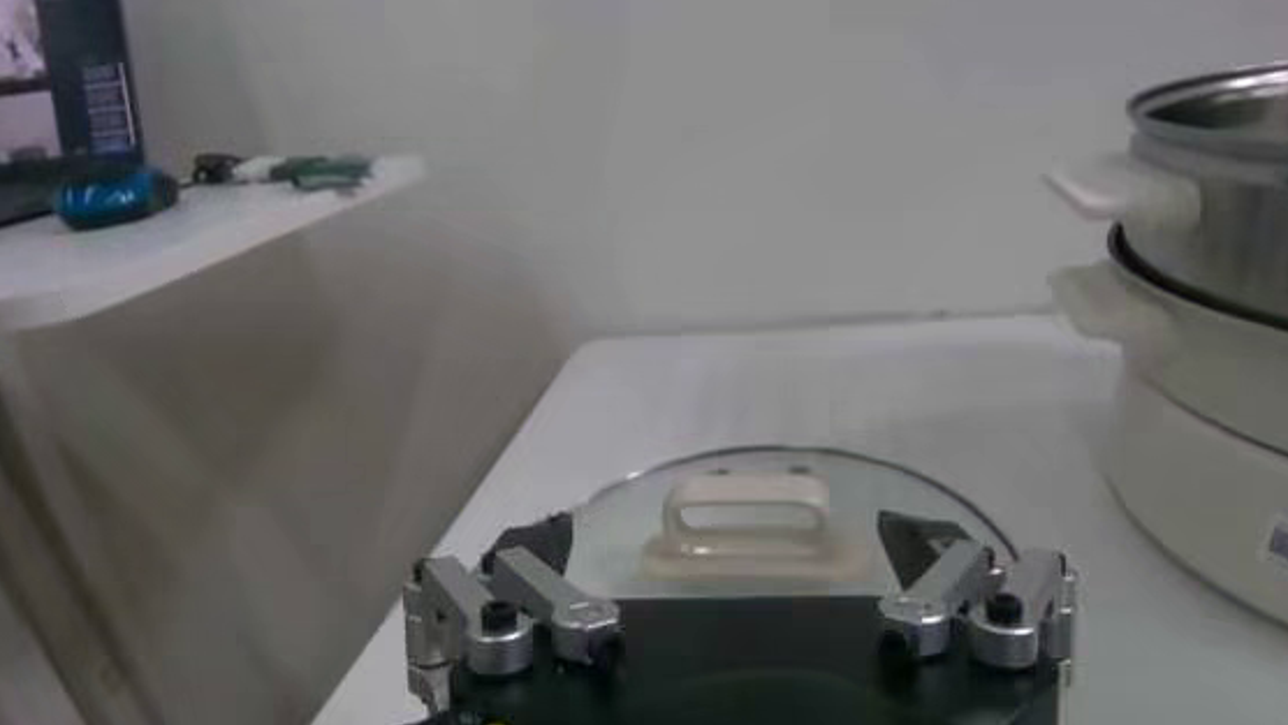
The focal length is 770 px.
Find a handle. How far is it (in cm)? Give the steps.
Location: (1110, 188)
Edge pixels: (1045, 176), (1199, 201)
Span in the image = sqrt((1199 - 1045)^2 + (201 - 176)^2) = 156 px
Real span ≈ 7.3 cm
Distance = focal length * real span / span in the image = 770 * 7.3 / 156 = 36.0 cm
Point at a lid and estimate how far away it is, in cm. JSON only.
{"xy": [735, 522], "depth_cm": 41.1}
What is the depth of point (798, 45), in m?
0.652
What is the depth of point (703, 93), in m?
0.682
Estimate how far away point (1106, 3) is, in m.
0.597
